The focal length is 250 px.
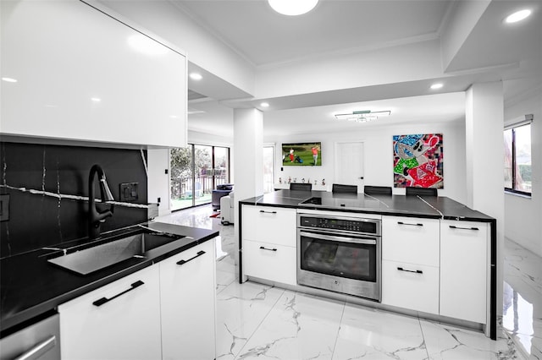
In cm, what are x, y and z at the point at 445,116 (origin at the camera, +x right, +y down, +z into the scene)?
(390, -142, 564)

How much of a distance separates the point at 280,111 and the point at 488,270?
13.4ft

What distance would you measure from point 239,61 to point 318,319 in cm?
262

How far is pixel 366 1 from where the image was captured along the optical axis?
5.99 ft

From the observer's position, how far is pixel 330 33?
2246mm

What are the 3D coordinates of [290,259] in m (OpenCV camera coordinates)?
(0.20, 0.80, 2.54)

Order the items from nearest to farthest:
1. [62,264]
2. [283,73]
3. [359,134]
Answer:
[62,264] < [283,73] < [359,134]

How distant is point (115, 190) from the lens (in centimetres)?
168

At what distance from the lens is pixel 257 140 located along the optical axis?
3416mm

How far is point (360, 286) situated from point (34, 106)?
2.48m

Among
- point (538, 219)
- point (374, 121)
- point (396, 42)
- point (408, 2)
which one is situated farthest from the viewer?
point (374, 121)

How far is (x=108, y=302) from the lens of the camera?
98 cm

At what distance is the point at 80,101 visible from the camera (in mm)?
1121

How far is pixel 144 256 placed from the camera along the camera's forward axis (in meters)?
1.19

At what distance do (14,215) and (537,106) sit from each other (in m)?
5.56

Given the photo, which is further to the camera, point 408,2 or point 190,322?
point 408,2

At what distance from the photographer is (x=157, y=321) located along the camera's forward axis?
1191mm

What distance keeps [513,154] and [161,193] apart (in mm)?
7334

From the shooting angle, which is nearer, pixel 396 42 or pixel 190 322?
pixel 190 322

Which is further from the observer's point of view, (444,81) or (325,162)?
(325,162)

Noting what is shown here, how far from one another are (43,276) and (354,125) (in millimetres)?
6923

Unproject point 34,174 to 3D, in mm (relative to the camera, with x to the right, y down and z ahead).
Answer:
(-1206, -28, 1289)

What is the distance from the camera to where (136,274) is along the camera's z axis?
1.09 meters
